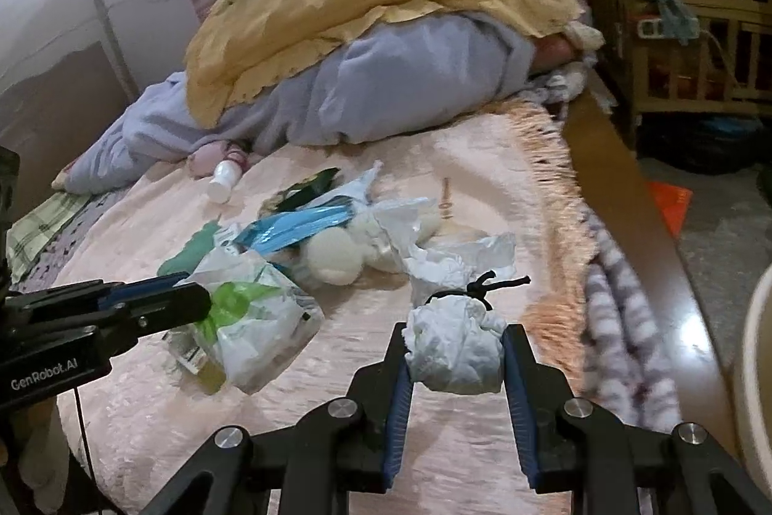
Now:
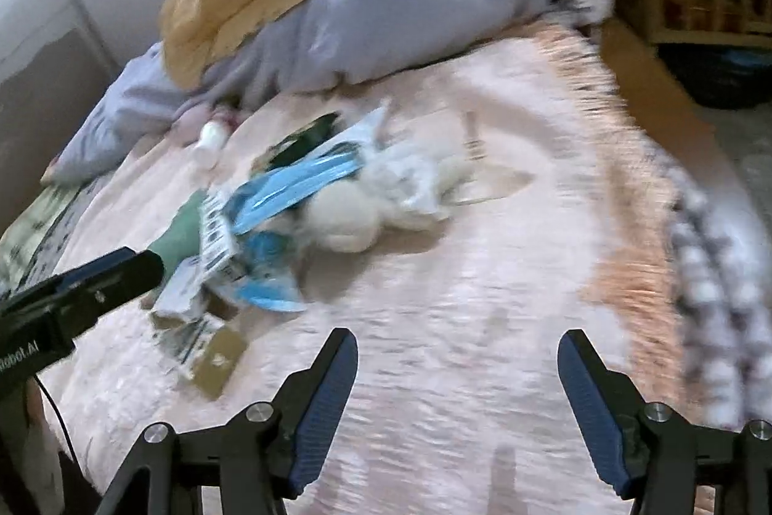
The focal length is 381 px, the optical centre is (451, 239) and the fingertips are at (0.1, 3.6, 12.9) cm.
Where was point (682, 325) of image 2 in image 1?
[584, 352]
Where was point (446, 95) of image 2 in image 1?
[428, 162]
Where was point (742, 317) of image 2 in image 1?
[640, 350]
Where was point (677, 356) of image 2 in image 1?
[577, 376]
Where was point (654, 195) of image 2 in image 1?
[579, 252]
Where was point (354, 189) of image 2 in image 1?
[345, 235]
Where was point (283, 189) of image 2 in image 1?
[288, 229]
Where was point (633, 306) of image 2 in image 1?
[546, 335]
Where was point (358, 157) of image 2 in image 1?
[351, 209]
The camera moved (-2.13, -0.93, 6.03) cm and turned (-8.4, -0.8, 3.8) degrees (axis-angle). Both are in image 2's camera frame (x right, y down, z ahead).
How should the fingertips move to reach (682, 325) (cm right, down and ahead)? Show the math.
Match in image 1: (584, 352)
Lens distortion: too large to triangulate
Depth by eye ~ 14.4 cm
Right of the camera ~ 10.3 cm
Down from the camera ~ 3.8 cm
From the fingertips = (right, down, depth) - fingertips = (10.3, 3.8, 14.4) - (0.1, 3.6, 12.9) = (10.2, 0.2, 1.5) cm
Between the fingers? no
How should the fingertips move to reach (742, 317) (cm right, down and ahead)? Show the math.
Match in image 1: (640, 350)
Lens distortion: too large to triangulate
Depth by eye ~ 13.6 cm
Right of the camera ~ 13.5 cm
Down from the camera ~ 3.6 cm
From the fingertips = (right, down, depth) - fingertips = (13.5, 3.6, 13.6) - (0.1, 3.6, 12.9) = (13.4, 0.0, 0.7) cm
Between the fingers? no
